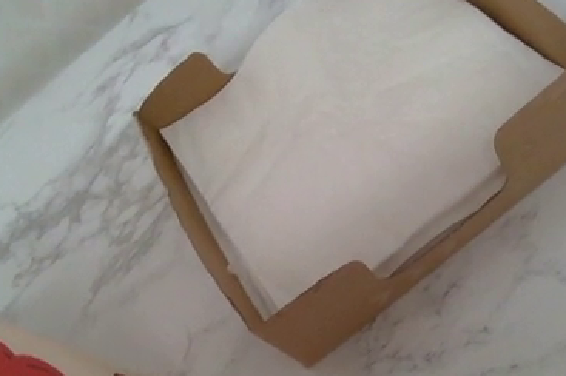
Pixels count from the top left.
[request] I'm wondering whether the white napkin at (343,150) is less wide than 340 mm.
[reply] Yes
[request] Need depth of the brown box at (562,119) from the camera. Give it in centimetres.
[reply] 28.8 cm, roughly.
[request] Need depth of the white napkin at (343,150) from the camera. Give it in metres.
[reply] Somewhere near 0.346 m.
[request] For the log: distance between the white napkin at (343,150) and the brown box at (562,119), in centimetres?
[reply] 12.0 cm
